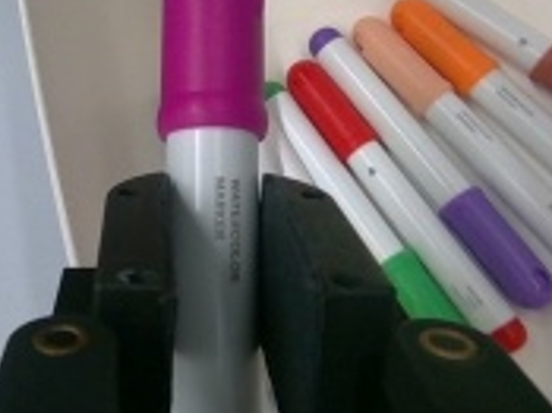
Q: is the marker at (209, 118) further away than 2 inches from cam
A: Yes
Q: Please tell me the depth of point (121, 275) as seen from the camera. Answer in inches. Roughly is fine. Tell me briefly.
A: Around 3 inches.
Q: Now determine: point (77, 370) or point (339, 156), which is farther from the camera? Answer in a sentence.
A: The more distant is point (339, 156).
Q: Point (190, 364) or point (61, 124), which one's closer? Answer in a sentence.
A: Point (190, 364) is the nearer one.
Q: Tell me how far into the scene point (335, 379) sits, measured from the camera. Answer in inches. Roughly is fine. Tell me briefly.
A: Roughly 3 inches.
